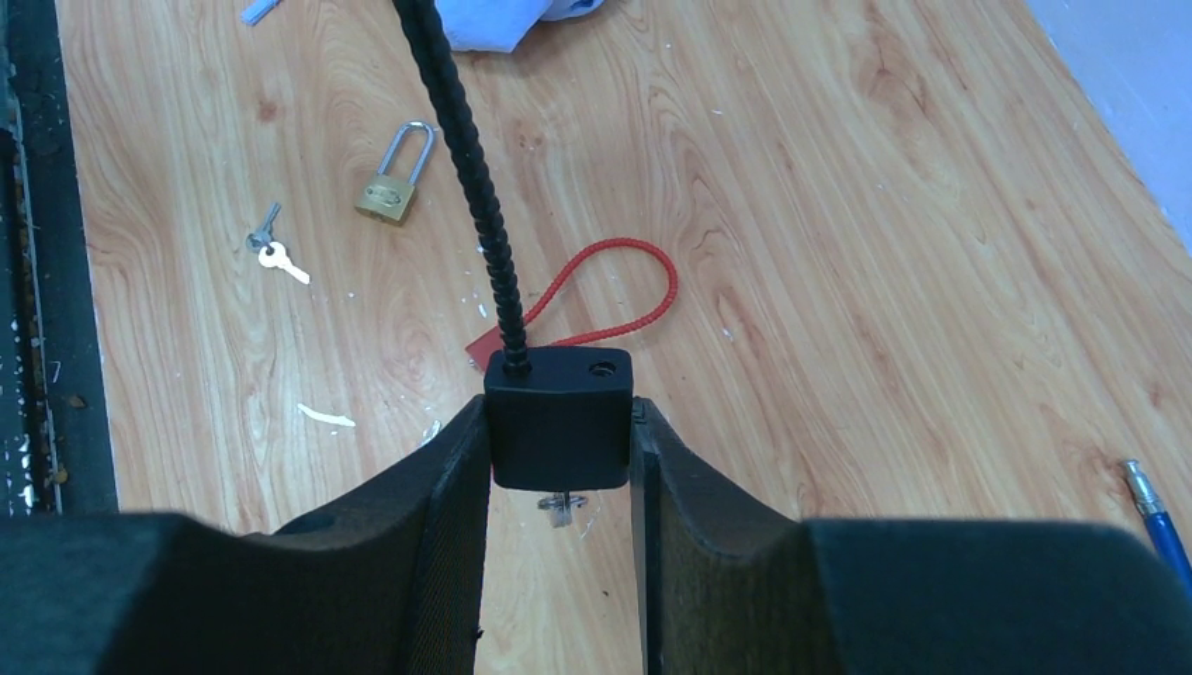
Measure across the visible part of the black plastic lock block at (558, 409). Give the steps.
Physical size ≈ 3.3 cm
Edge pixels: (558, 348), (558, 491)
Apparent size = 491 - 348 = 143 px
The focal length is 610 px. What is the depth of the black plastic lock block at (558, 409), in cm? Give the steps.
Depth = focal length × physical size / apparent size = 610 × 3.3 / 143 = 14.1 cm
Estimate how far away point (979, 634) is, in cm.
3.0
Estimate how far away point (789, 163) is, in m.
0.422
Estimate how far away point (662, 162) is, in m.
0.412
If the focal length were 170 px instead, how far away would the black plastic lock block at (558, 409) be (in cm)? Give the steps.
Depth = focal length × physical size / apparent size = 170 × 3.3 / 143 = 3.9 cm
